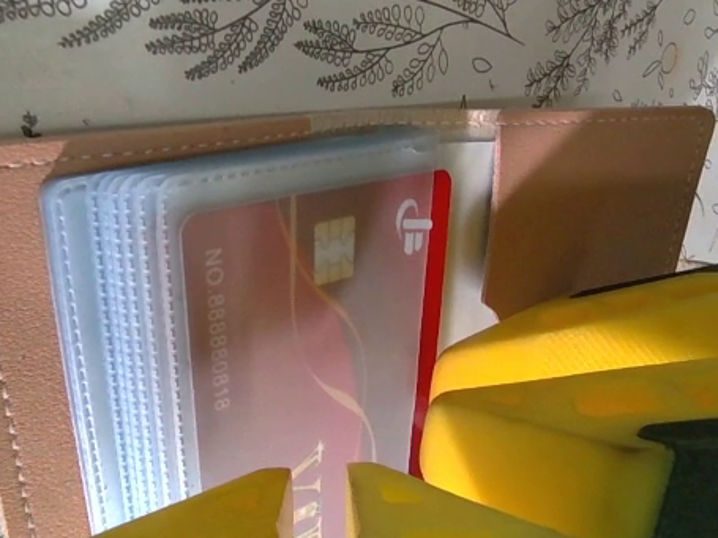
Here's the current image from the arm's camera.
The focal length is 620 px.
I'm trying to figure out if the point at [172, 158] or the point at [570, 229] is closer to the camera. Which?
point at [172, 158]

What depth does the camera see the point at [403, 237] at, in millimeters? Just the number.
108

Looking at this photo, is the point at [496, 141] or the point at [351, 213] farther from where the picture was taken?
point at [496, 141]

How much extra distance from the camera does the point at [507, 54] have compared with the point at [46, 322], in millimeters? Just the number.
57

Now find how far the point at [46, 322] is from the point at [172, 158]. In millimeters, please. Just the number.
30

